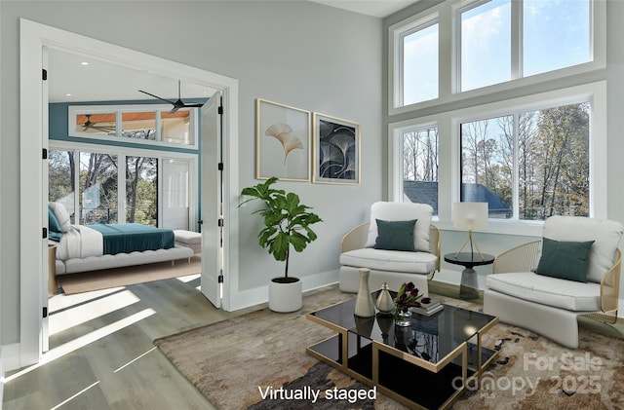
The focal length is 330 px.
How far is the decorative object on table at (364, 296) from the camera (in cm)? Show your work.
Endpoints: (365, 268), (364, 318)
True span ~ 34.5 cm
Apparent span = sqrt((365 - 364)**2 + (318 - 268)**2) = 50 px
Distance from the camera = focal length * true span / apparent span = 330 * 34.5 / 50 = 227.7 cm
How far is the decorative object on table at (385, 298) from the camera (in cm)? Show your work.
Endpoints: (383, 282), (392, 312)
True span ~ 21.8 cm
Apparent span = sqrt((392 - 383)**2 + (312 - 282)**2) = 31 px
Distance from the camera = focal length * true span / apparent span = 330 * 21.8 / 31 = 232.1 cm
